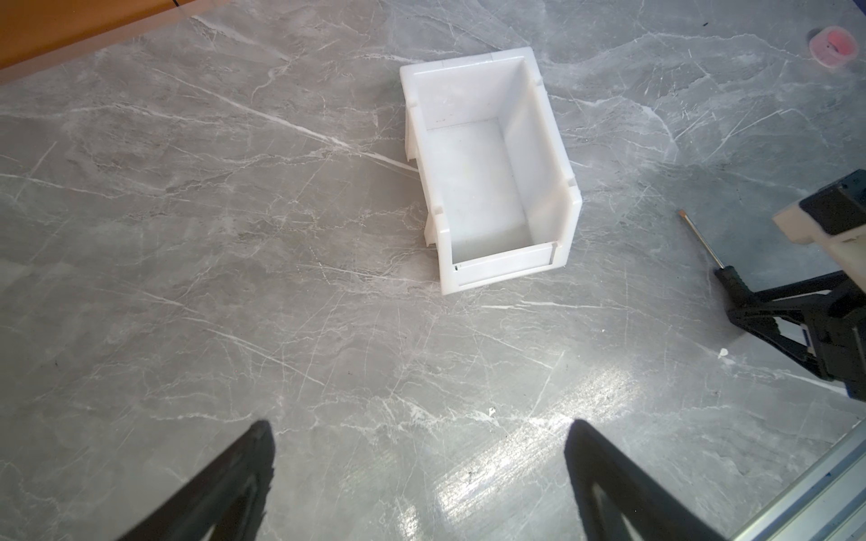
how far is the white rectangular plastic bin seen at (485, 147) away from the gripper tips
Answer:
30.3 cm.
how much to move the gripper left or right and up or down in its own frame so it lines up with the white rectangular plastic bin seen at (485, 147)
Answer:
Right: 7.1 cm; up: 4.7 cm.
